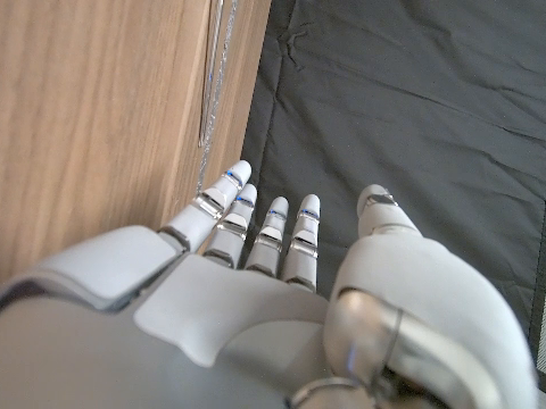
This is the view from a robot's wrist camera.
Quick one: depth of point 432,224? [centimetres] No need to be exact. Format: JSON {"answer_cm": 60}
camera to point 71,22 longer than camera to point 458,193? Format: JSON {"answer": false}
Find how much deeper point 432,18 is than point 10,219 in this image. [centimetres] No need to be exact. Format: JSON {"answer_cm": 54}
